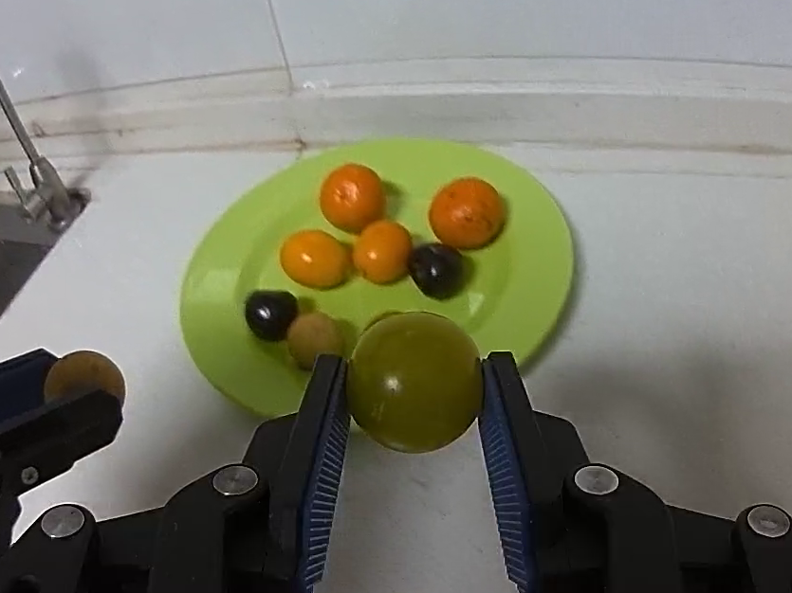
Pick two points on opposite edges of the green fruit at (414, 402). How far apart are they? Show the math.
Real span: about 2.8 cm
Opposite edges: (414, 313), (414, 452)
Span in pixels = 452 - 313 = 139 px
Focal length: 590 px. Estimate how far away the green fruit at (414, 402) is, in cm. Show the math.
Depth = focal length * real span / span in pixels = 590 * 2.8 / 139 = 11.9 cm
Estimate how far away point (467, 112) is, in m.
0.41
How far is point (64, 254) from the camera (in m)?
0.40
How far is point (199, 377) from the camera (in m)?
0.29
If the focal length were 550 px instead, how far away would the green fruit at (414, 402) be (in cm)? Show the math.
Depth = focal length * real span / span in pixels = 550 * 2.8 / 139 = 11.1 cm
